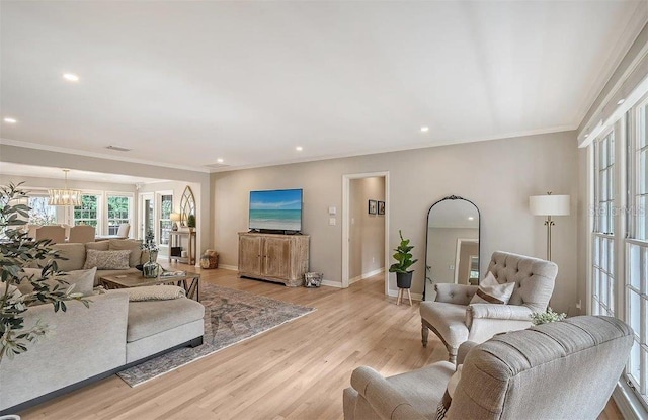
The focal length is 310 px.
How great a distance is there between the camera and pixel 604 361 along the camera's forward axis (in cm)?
101

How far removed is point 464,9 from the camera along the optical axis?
1.72 m

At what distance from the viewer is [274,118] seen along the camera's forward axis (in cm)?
364

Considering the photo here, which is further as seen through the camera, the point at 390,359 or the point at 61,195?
the point at 61,195

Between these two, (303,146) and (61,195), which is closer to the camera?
(303,146)

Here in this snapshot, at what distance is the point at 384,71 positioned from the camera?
7.99 ft

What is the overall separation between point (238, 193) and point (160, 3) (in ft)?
18.8

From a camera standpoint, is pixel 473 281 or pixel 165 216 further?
pixel 165 216

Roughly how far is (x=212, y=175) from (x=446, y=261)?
5900 mm

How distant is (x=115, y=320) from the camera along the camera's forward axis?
2416mm

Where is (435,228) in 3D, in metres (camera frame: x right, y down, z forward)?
(1.72, 0.28, 4.71)

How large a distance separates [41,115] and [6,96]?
551 mm

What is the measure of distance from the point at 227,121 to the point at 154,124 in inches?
38.6

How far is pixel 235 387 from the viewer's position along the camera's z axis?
2.38 m

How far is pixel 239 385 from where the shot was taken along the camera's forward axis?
2414mm

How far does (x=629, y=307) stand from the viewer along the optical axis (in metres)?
2.20

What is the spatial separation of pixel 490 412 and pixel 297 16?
2.02 meters

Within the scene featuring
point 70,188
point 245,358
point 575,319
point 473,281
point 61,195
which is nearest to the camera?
point 575,319

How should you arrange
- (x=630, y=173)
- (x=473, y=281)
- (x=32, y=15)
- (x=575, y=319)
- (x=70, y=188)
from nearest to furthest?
(x=575, y=319) → (x=32, y=15) → (x=630, y=173) → (x=473, y=281) → (x=70, y=188)

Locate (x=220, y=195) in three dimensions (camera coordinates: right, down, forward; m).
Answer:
(-2.59, -0.35, 7.62)

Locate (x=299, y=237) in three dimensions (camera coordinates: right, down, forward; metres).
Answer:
(-0.48, 0.53, 5.92)

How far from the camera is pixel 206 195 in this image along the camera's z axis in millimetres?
7695

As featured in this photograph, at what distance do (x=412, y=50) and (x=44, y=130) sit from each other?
481cm
